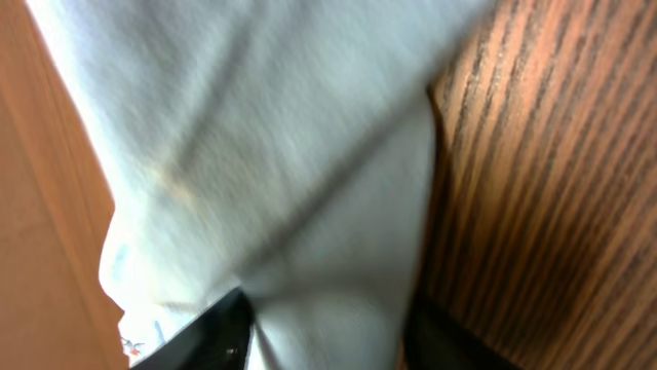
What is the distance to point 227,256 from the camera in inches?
4.76

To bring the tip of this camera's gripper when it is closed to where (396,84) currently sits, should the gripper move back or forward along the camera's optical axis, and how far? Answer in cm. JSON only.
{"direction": "back", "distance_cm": 1.8}

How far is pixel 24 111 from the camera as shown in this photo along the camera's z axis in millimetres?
318

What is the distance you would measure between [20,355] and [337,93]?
2.009 ft

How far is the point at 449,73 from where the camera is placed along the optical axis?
0.248ft

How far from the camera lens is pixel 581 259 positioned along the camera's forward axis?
0.072 metres

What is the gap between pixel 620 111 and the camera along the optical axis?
0.198ft

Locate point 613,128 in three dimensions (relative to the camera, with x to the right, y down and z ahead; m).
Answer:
(0.054, -0.010, 0.062)

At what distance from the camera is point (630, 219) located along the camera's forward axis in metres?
0.065

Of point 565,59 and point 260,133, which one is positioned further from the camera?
point 260,133

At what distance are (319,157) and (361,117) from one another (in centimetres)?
1.6

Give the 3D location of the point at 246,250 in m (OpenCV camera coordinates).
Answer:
(-0.027, 0.023, 0.113)

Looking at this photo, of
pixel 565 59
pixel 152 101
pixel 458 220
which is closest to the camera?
pixel 565 59

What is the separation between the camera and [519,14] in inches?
2.53

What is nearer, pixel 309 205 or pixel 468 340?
pixel 468 340

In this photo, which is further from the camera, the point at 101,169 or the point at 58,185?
the point at 58,185

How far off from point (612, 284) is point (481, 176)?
3.4 centimetres

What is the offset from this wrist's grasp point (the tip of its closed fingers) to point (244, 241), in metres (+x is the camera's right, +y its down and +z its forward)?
(-0.027, -0.015, 0.018)

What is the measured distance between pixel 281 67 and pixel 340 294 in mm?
66

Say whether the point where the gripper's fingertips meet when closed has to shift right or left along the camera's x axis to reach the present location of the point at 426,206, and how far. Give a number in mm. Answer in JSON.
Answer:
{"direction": "right", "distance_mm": 26}

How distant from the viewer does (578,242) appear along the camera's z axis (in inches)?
2.82

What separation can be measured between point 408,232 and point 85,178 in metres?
0.288

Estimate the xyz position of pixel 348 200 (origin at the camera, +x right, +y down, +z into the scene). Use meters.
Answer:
(0.006, 0.005, 0.090)

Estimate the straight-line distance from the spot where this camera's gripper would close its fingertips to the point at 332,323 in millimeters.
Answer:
11

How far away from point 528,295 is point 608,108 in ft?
0.153

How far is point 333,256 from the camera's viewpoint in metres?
0.095

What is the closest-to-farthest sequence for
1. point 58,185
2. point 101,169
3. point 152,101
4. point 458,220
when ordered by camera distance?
1. point 458,220
2. point 152,101
3. point 101,169
4. point 58,185
